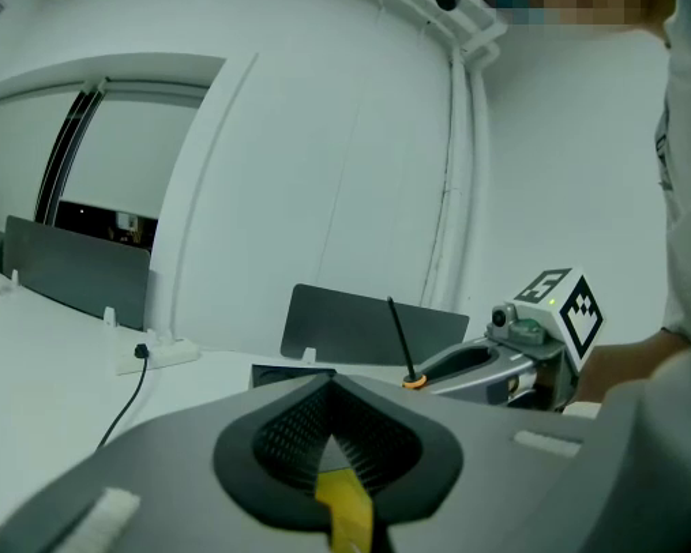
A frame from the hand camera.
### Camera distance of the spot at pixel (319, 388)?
Approx. 8.9 centimeters

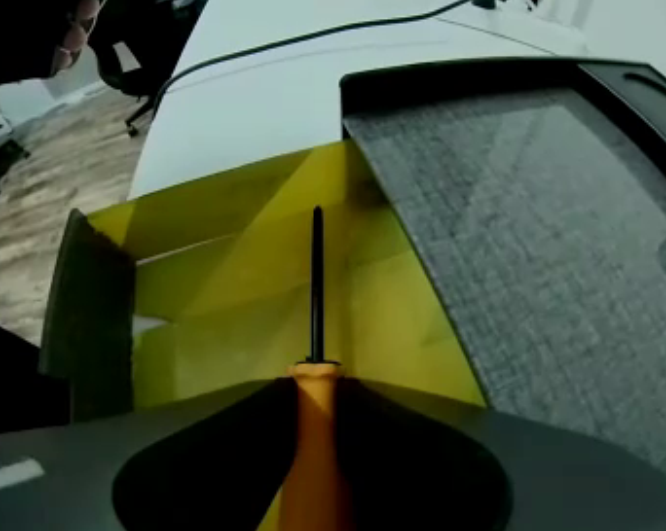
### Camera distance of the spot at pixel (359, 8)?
Approx. 35.7 centimeters

